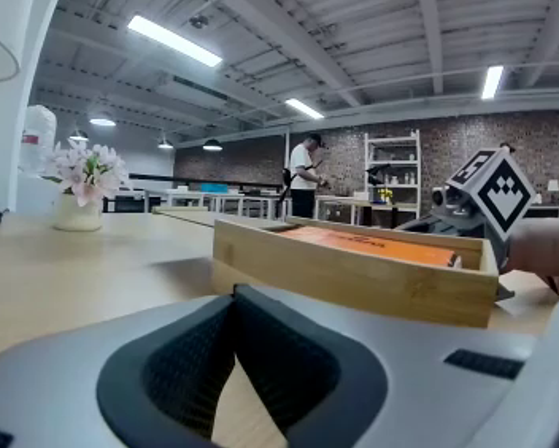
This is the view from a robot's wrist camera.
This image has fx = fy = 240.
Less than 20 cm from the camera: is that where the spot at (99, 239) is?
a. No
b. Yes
a.
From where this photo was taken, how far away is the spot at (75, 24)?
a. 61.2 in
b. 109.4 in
a.
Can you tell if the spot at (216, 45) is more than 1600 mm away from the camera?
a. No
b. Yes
b.
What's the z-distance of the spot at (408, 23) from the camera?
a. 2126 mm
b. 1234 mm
a.
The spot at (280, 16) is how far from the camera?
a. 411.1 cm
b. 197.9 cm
b.
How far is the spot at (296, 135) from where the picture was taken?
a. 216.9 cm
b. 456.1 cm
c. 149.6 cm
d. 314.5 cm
b.
